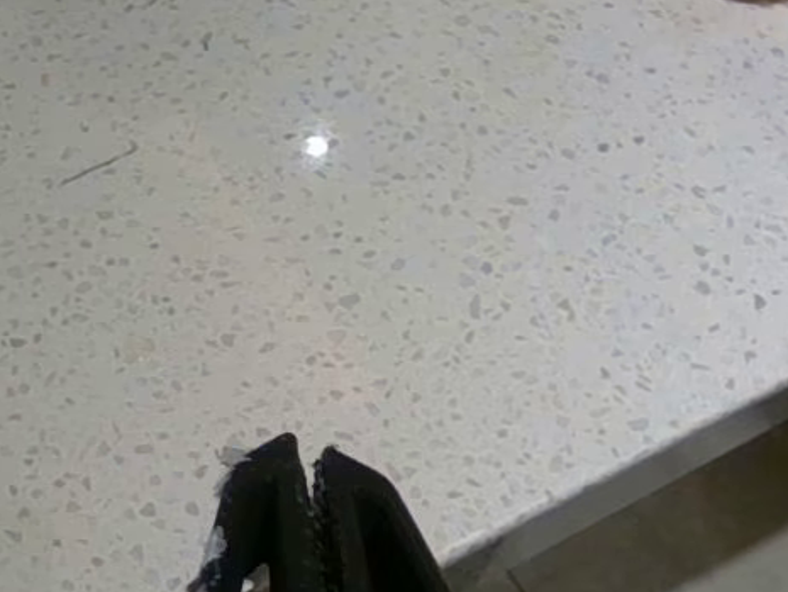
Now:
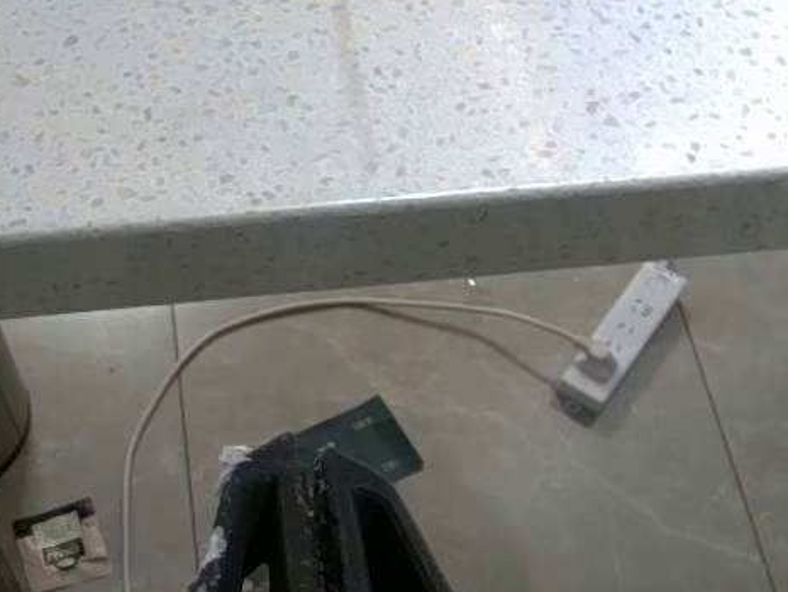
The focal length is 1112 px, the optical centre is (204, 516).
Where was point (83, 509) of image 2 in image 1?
out of view
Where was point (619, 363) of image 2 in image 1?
hidden
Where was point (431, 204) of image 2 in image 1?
out of view
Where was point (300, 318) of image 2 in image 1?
out of view
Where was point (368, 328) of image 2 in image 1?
hidden
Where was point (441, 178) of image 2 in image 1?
out of view
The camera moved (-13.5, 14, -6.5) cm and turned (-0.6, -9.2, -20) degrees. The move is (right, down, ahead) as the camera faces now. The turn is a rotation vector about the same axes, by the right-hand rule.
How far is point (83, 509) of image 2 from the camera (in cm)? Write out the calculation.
In image 1: out of view, so can't triangulate
Depth ≈ 120.4 cm
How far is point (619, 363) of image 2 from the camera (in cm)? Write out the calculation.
In image 1: hidden, so can't triangulate
Depth ≈ 123.4 cm
